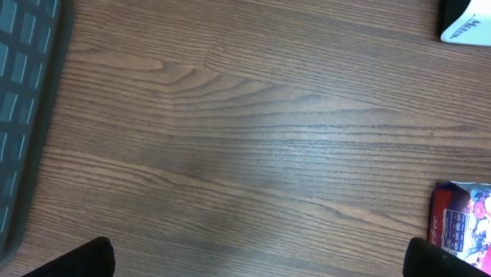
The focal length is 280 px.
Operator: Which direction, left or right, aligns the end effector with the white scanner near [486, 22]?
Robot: right
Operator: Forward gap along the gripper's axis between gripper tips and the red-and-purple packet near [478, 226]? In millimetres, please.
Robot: approximately 137 mm
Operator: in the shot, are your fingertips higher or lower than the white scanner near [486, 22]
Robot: lower
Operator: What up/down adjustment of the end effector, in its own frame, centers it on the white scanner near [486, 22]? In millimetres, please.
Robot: 70 mm up
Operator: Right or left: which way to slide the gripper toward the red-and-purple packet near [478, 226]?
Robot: right
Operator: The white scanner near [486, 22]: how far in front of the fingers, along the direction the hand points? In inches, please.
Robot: approximately 9.6 in
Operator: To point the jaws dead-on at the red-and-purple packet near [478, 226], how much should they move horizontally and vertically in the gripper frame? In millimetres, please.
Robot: 217 mm to the right, then 106 mm down
